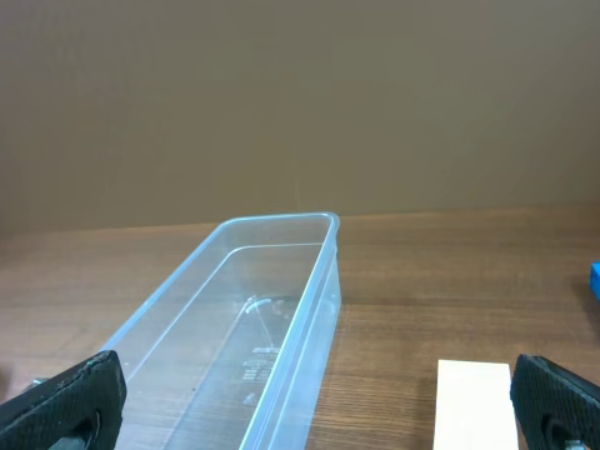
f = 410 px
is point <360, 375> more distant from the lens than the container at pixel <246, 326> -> No
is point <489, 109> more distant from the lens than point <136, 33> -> No
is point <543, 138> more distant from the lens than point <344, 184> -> No
